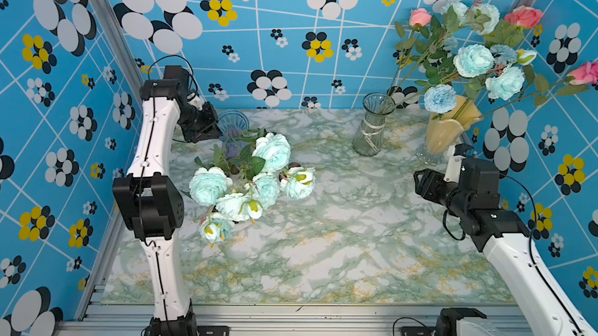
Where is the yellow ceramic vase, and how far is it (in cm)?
(443, 129), 94.1 cm
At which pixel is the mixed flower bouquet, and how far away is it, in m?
(458, 56), 0.703 m
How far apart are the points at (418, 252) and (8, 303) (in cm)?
95.9
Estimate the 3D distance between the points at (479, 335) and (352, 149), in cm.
63.8
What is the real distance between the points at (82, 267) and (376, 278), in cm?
78.8
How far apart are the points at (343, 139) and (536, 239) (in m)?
0.621
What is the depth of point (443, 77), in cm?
77.6
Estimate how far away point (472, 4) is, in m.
0.808
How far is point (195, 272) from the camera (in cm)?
86.0
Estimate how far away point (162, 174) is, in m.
0.559
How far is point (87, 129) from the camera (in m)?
0.885
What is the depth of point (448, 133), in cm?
94.6
